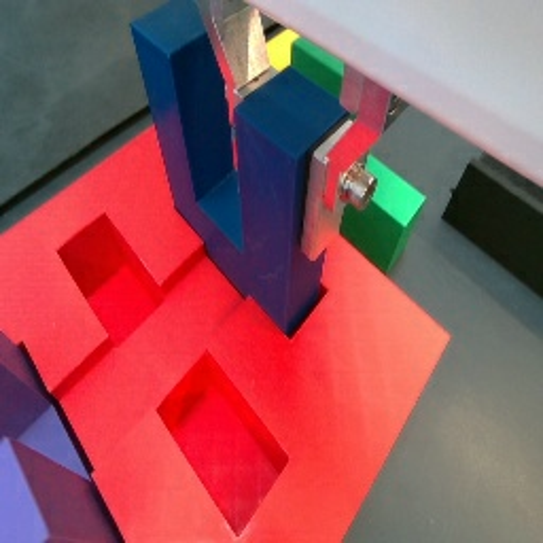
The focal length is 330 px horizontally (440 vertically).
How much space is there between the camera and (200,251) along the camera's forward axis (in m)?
0.211

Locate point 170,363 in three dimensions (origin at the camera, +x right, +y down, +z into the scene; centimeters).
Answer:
(-5.2, 3.8, 18.5)

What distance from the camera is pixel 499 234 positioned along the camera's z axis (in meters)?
0.260

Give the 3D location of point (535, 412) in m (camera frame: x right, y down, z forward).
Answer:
(0.180, 0.069, 0.219)

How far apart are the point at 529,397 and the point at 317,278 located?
0.170 metres

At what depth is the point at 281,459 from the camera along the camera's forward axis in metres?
0.170

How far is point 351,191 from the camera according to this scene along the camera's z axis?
0.113m

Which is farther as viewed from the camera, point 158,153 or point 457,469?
point 158,153

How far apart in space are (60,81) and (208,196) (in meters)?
0.211

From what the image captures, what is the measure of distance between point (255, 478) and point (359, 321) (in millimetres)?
90

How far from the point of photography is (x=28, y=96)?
0.947 ft

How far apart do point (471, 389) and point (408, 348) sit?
0.276ft

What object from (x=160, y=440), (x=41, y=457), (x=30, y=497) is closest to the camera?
(x=30, y=497)

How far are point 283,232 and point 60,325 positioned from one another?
134 millimetres

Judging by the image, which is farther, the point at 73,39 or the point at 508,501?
the point at 73,39

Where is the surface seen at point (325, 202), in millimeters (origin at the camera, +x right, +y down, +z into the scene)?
(22, -19, 121)

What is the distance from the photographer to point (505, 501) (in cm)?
19.7

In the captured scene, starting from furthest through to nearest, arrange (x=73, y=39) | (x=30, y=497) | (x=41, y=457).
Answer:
(x=73, y=39) > (x=41, y=457) > (x=30, y=497)

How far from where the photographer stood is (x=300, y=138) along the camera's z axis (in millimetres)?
115

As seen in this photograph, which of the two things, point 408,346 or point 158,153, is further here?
point 158,153

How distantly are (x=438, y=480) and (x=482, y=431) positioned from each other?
42 millimetres

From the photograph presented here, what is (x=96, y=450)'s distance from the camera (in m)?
0.165

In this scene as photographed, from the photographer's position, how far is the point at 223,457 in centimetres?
19.4
